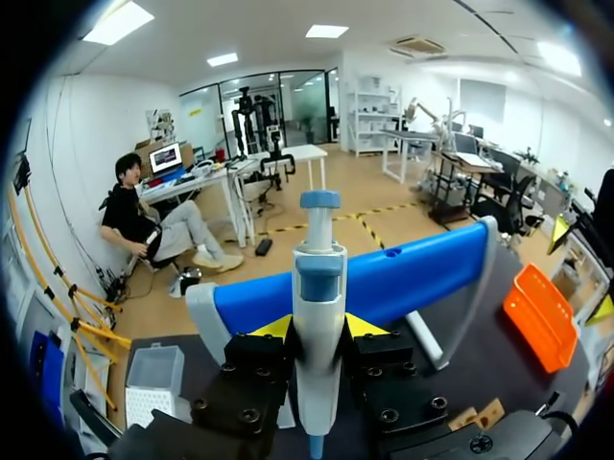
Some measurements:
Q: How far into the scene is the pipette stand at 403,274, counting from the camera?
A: approximately 15 centimeters
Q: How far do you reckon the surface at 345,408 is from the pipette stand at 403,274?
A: approximately 27 centimeters
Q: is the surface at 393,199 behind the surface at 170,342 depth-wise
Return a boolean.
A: true
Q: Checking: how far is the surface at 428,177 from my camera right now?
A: approximately 254 centimeters
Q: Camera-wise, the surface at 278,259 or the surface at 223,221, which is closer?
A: the surface at 278,259
